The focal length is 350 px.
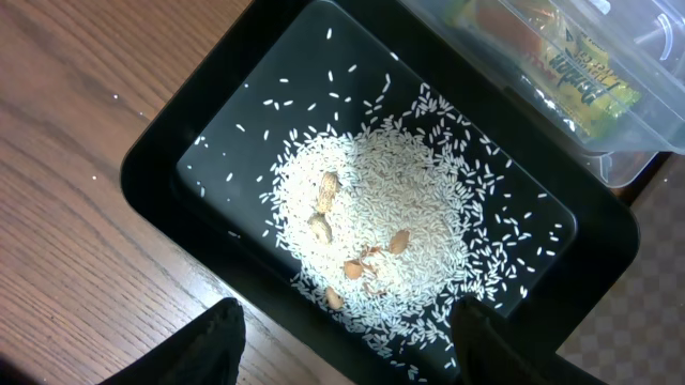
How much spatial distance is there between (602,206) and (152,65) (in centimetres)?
30.9

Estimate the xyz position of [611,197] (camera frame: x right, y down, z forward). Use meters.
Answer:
(0.162, 0.002, 0.209)

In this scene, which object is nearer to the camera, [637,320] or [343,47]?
[343,47]

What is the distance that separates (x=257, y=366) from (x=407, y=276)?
12.5cm

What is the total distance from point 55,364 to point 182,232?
0.144m

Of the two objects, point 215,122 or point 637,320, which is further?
point 637,320

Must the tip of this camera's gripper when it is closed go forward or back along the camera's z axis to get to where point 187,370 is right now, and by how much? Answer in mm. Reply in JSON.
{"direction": "back", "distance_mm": 30}

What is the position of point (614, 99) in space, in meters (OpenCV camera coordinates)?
(0.177, -0.061, 0.225)

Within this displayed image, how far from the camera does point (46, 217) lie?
23.4 centimetres

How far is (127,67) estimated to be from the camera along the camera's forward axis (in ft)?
0.760

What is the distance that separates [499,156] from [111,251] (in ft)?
0.908

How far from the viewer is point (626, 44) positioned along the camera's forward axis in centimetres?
19.9

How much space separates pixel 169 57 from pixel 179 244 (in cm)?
12.9

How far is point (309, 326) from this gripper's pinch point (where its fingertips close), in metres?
0.141

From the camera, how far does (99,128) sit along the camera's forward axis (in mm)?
233

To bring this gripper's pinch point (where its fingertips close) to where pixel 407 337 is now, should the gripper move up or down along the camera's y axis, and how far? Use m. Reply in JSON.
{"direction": "down", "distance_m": 0.069}

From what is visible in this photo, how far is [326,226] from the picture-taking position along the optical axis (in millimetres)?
237

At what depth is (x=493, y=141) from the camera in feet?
0.792

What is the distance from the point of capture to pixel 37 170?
0.763ft

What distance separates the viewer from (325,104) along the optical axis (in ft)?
0.771

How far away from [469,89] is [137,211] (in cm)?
20.9

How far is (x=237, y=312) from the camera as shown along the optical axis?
0.093m

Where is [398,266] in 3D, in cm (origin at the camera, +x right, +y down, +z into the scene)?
(3.7, 5.1, 24.1)

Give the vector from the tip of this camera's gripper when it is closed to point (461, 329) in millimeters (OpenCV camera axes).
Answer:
(32, 2, -5)
